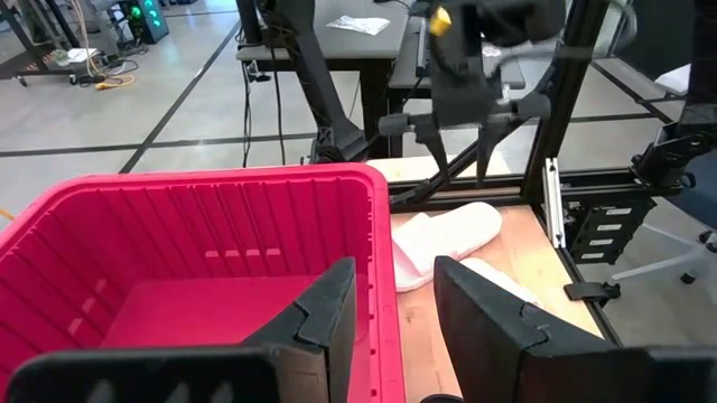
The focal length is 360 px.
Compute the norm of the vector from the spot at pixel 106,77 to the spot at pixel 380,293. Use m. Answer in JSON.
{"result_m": 4.69}
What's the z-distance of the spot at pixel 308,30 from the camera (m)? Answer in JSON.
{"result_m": 0.54}
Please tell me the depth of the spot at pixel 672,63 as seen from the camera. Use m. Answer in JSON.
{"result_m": 2.80}
